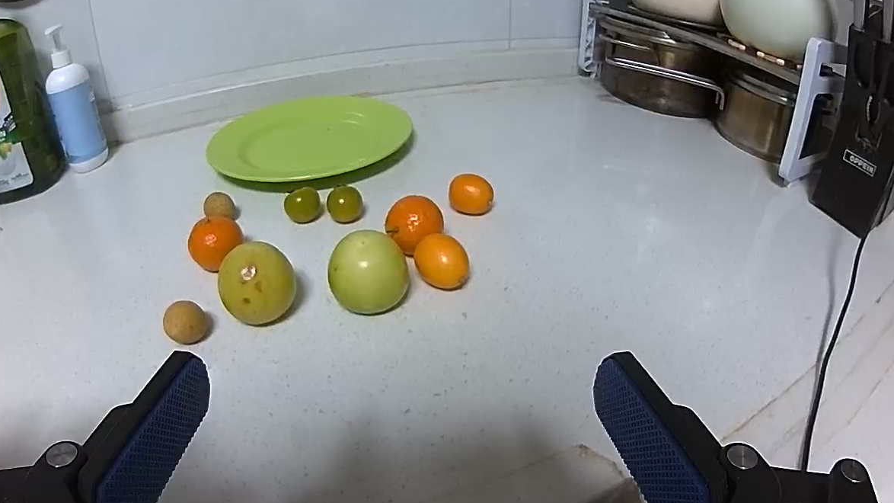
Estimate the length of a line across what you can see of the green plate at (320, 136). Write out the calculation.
True size ≈ 22.0 cm
Edge pixels: (207, 154), (411, 123)
Size in pixels = sqrt((411 - 207)^2 + (154 - 123)^2) = 206 px
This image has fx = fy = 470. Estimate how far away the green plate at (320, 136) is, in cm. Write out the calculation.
Distance = focal length * true size / size in pixels = 470 * 22.0 / 206 = 50.2 cm
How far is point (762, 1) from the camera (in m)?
0.358
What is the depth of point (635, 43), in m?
0.546
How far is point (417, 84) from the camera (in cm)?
65.3
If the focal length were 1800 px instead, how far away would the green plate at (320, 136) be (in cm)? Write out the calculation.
Distance = focal length * true size / size in pixels = 1800 * 22.0 / 206 = 192.2 cm
